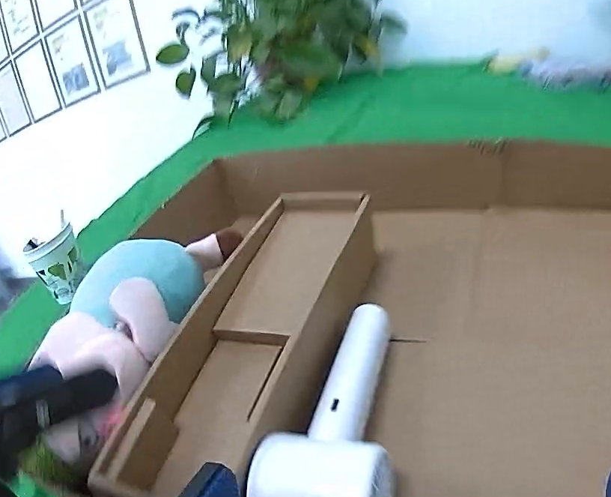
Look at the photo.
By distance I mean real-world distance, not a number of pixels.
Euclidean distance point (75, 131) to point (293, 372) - 206.1 cm
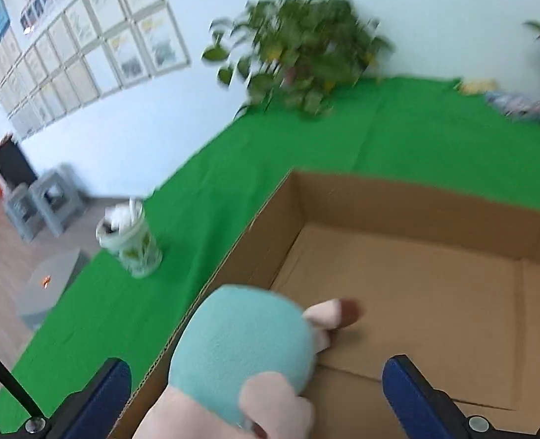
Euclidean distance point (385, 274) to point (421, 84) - 81.9 cm
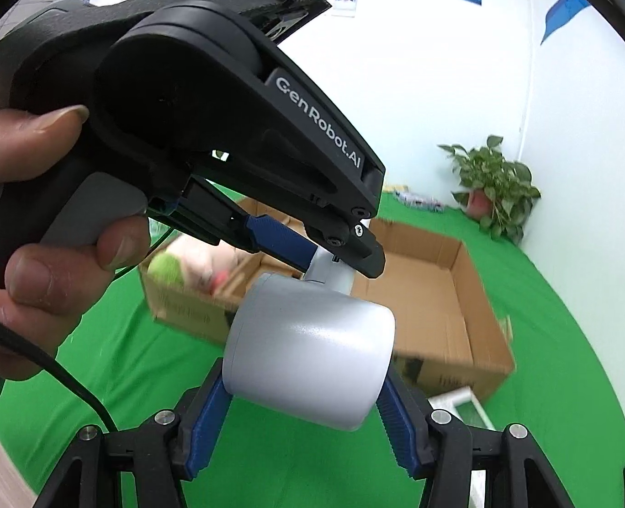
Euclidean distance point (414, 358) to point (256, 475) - 17.8 cm
